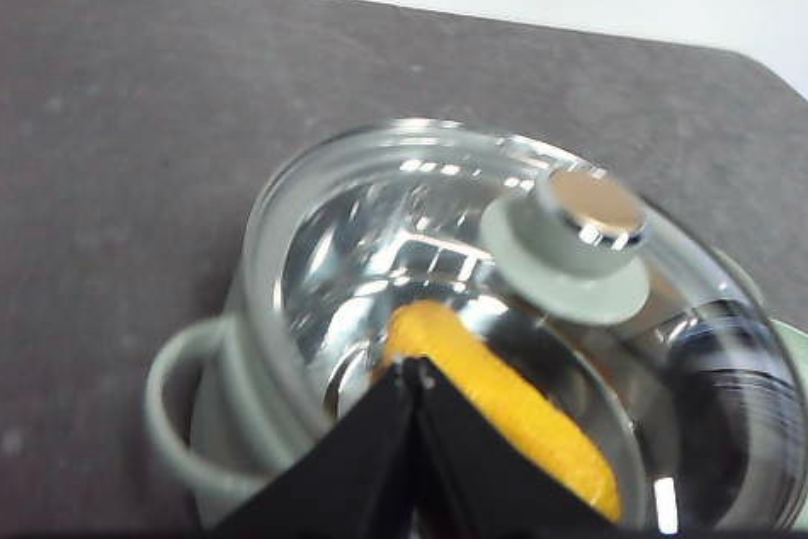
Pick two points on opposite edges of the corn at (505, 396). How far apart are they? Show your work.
Physical size ≈ 12.0 cm
Endpoints: (392, 319), (611, 469)
Apparent size = √((611 - 392)² + (469 - 319)²) = 265 px
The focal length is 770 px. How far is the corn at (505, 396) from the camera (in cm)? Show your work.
Depth = focal length · physical size / apparent size = 770 · 12.0 / 265 = 34.9 cm
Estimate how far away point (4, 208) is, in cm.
45.4
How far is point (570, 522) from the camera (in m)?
0.079
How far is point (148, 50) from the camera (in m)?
0.625
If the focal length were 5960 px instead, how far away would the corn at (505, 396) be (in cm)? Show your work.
Depth = focal length · physical size / apparent size = 5960 · 12.0 / 265 = 269.9 cm
